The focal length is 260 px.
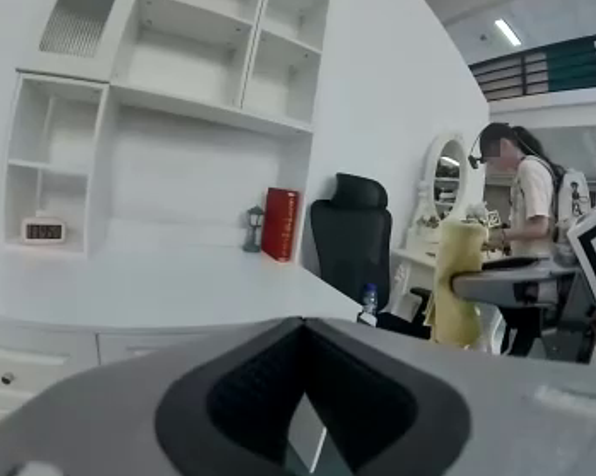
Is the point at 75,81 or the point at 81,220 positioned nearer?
the point at 75,81

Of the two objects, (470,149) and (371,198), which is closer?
(371,198)

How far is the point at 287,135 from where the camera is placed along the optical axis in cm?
101.1

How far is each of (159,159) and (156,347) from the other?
708 millimetres

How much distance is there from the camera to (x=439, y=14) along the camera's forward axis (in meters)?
2.822

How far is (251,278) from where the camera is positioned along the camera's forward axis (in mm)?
774

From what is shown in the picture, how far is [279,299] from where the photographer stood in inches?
26.33

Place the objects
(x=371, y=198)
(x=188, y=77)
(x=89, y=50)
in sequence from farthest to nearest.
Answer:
(x=371, y=198) > (x=188, y=77) > (x=89, y=50)

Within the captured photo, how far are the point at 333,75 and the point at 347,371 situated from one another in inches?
50.73

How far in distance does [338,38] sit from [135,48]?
942 millimetres

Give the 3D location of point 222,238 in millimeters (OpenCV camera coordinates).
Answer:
(-309, 5, 1047)

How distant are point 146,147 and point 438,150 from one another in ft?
5.336

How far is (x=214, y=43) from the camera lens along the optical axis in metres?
0.803

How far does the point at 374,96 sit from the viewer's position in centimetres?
121.6

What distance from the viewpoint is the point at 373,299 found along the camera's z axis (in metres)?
1.204

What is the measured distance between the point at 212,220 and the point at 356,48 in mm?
1125

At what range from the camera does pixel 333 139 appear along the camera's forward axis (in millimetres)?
1151

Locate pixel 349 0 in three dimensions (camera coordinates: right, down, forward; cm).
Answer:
(28.3, -125.3, 100.3)

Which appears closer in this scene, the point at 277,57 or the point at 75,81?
the point at 75,81

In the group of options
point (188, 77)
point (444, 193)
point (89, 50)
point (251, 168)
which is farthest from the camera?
point (444, 193)

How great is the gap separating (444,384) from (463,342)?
264 mm

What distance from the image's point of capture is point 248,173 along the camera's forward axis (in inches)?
41.58

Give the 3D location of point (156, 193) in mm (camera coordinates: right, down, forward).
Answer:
(-540, -155, 896)
